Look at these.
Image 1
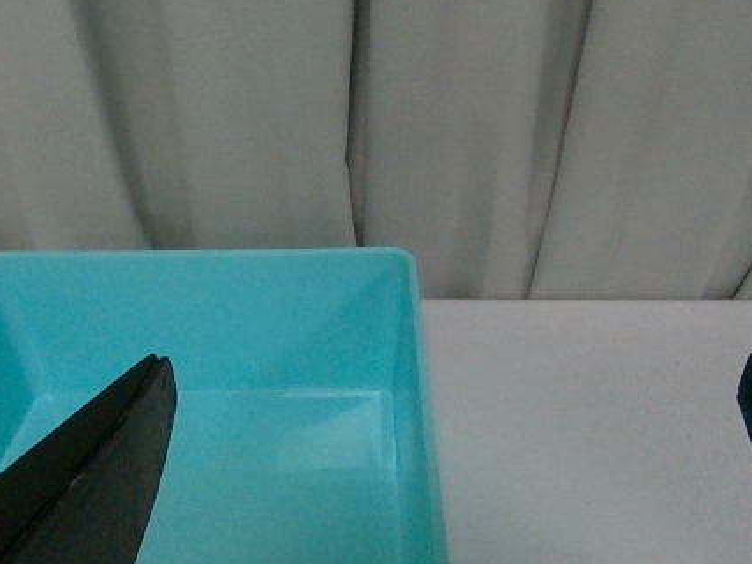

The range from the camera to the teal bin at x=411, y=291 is 14 inches.
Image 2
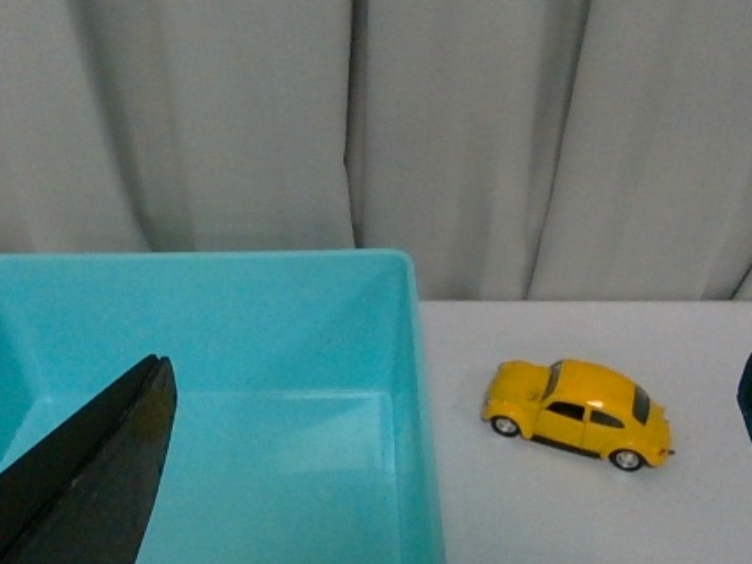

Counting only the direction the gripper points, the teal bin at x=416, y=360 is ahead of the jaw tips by 7 inches.
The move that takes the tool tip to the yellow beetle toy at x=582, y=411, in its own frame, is 4 inches right, 9 inches down and 8 inches forward.
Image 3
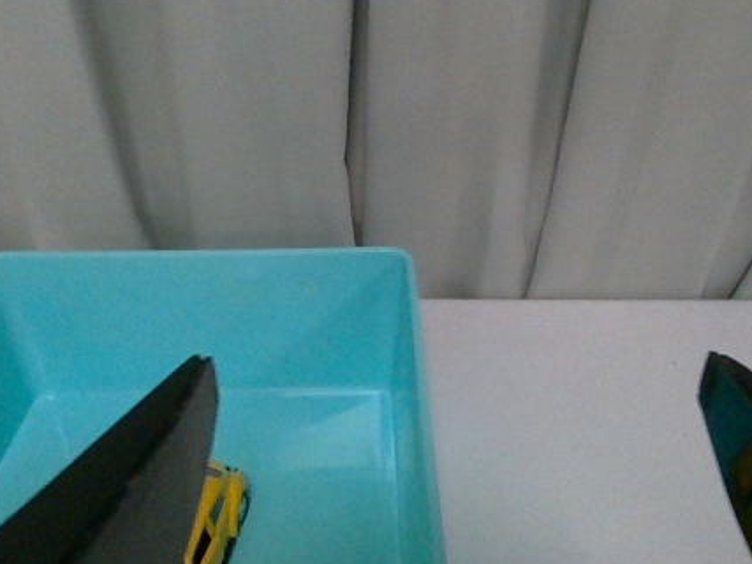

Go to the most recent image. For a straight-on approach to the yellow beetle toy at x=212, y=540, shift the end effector 3 inches left and 9 inches down.
